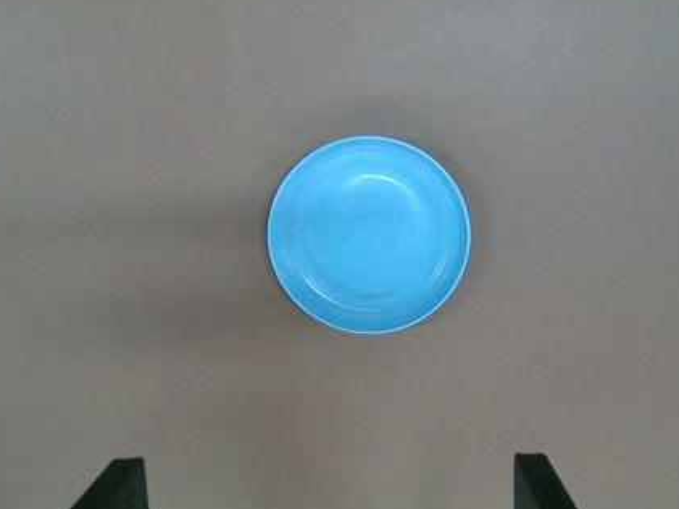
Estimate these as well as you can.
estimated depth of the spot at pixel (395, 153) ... 599 millimeters
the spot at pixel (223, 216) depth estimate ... 639 millimeters
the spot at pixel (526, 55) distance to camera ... 578 millimeters
